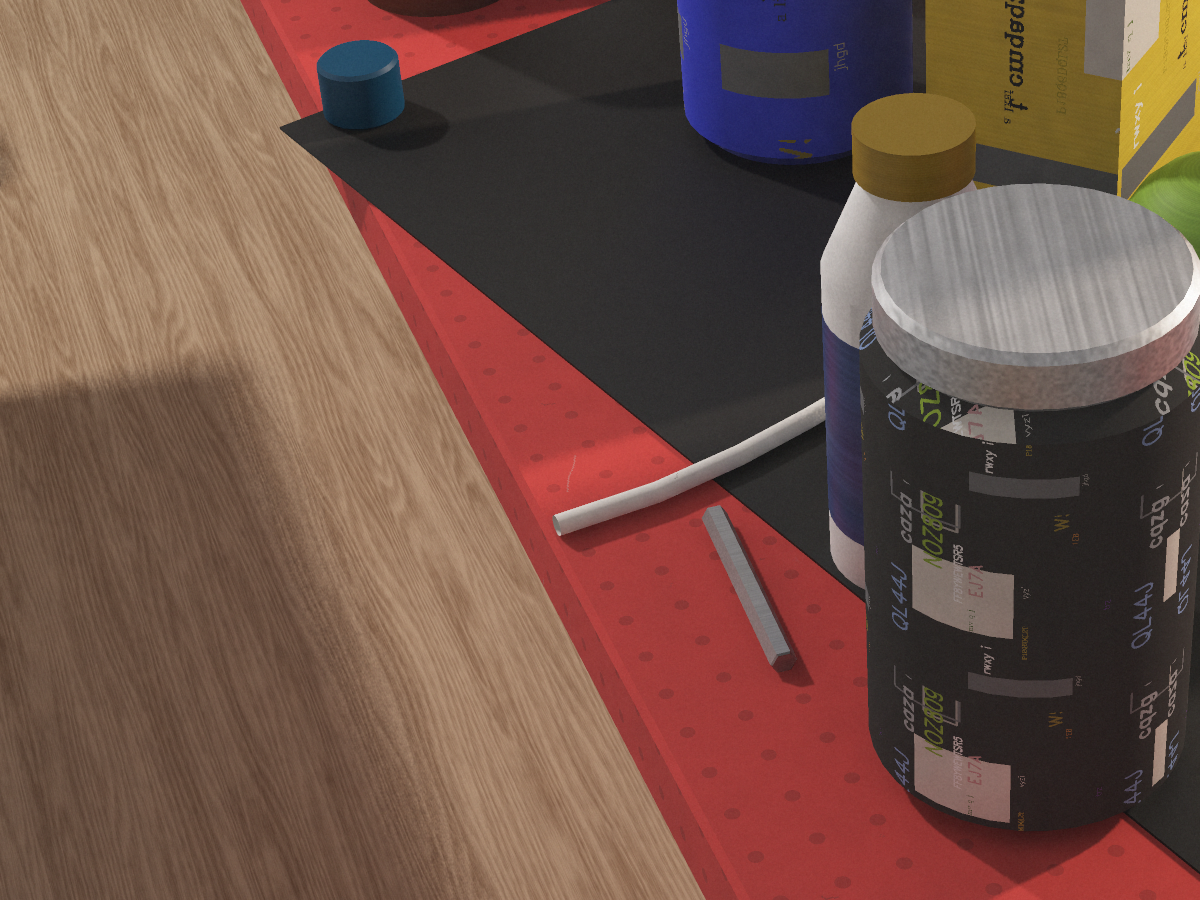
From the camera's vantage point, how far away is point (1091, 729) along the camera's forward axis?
615 millimetres

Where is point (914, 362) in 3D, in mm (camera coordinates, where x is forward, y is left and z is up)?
(573, -67, 19)

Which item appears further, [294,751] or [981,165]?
[294,751]

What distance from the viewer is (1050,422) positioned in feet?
1.86

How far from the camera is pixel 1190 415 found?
579mm

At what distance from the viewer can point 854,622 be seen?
2.324 ft

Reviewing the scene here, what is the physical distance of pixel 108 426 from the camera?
6.908 ft

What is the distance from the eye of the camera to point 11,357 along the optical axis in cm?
219.4

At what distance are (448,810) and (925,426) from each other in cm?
119.3

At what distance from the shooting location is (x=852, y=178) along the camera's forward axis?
34.83 inches

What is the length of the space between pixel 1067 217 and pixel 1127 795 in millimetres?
139

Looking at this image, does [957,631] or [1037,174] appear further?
[1037,174]

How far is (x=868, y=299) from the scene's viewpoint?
0.66 metres

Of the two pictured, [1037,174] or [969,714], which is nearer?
[969,714]

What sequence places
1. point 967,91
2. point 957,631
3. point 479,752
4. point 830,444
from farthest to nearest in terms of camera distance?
point 479,752, point 967,91, point 830,444, point 957,631

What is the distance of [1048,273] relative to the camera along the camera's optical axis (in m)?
0.58

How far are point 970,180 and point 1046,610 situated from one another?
0.12m

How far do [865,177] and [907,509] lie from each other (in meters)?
0.10

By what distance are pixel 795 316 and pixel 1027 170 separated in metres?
0.08

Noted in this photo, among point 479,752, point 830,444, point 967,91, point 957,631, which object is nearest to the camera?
point 957,631

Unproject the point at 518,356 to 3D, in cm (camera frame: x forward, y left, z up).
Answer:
(81.9, 2.5, 2.8)

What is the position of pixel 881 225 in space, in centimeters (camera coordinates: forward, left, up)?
(65.5, -6.8, 5.5)

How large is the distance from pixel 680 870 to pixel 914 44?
2.719 feet
